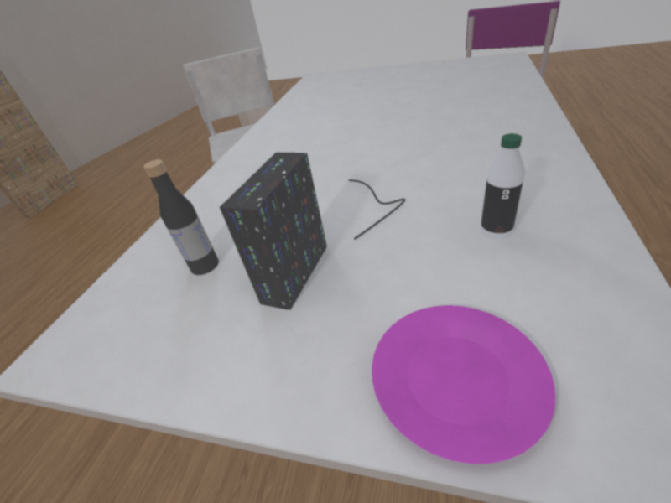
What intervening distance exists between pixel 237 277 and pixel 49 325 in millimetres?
1636

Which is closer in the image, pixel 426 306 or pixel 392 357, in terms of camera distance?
pixel 392 357

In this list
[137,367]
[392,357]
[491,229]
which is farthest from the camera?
[491,229]

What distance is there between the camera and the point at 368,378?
1.634 feet

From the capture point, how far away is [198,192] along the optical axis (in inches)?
39.82

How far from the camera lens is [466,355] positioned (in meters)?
0.499

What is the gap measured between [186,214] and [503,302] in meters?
0.557

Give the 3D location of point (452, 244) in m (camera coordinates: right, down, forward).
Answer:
(0.222, -0.014, 0.685)

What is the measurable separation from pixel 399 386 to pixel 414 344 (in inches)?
2.84

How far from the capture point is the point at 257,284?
0.600m

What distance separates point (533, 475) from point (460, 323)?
0.658 ft

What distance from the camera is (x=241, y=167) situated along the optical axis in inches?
43.24

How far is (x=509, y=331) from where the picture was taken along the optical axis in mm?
502

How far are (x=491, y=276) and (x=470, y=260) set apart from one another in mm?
51

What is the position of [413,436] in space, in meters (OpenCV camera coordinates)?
(0.090, 0.213, 0.414)

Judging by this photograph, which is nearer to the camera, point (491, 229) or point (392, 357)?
point (392, 357)

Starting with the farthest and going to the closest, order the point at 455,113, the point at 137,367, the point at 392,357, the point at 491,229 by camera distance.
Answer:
the point at 455,113
the point at 491,229
the point at 137,367
the point at 392,357

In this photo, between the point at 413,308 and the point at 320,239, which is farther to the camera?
the point at 320,239

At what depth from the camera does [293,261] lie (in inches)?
23.77

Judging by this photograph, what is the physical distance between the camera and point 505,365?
0.478 metres

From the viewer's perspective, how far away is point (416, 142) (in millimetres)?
1046

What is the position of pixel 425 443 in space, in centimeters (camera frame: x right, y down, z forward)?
(10.2, 21.7, 40.6)

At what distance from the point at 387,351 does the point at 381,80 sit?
55.25 inches
